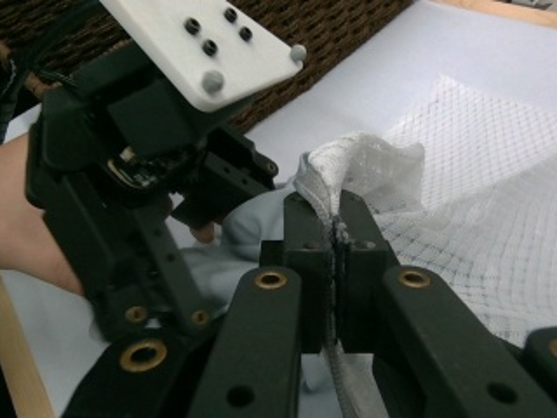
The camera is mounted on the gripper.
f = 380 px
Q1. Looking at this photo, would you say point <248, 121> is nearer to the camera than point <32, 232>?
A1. no

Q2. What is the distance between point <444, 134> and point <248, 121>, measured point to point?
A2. around 17.0 centimeters

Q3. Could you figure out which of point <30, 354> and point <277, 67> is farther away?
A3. point <30, 354>

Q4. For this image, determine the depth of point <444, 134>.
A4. around 29.2 centimeters

